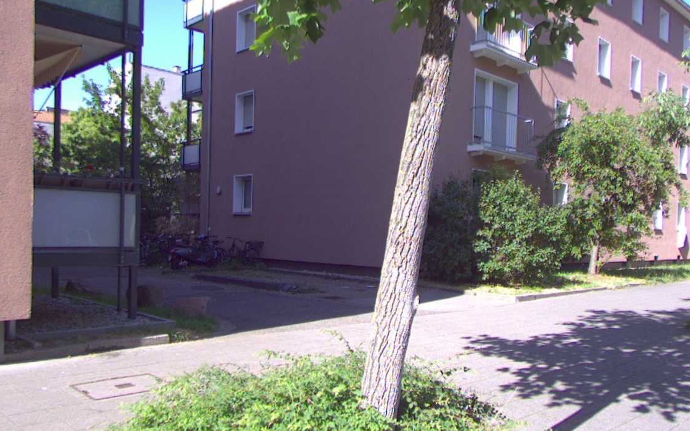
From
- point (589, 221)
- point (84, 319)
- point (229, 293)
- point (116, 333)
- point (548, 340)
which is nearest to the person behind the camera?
point (116, 333)

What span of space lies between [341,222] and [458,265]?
13.8ft

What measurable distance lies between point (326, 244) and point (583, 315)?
8.61m

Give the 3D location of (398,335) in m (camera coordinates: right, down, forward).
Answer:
(0.73, 1.59, 8.41)

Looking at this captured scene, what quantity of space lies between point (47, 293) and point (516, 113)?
1477 cm

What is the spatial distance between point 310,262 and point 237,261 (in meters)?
3.19

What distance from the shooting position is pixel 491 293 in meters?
13.8

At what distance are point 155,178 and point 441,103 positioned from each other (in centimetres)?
3062

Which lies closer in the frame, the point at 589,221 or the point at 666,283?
the point at 666,283

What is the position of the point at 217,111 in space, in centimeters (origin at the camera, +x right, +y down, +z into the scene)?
(-470, -368, 2260)

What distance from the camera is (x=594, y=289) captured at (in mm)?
15898

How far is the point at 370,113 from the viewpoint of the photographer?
1738 centimetres

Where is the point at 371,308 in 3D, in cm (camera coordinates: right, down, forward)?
(48, 163, 1116)

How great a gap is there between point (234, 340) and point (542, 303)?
24.5ft

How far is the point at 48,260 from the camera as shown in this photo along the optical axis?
7.20 m

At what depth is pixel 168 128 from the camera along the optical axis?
101 ft

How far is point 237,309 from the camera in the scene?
1071 centimetres

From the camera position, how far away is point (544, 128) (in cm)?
2104

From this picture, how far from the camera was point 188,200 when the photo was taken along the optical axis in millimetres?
24264

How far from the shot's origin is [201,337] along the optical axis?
7.75m

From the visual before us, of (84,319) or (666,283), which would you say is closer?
(84,319)

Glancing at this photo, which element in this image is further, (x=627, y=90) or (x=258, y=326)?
(x=627, y=90)

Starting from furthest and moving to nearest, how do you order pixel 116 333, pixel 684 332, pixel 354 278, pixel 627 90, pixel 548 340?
pixel 627 90 > pixel 354 278 > pixel 684 332 > pixel 548 340 > pixel 116 333
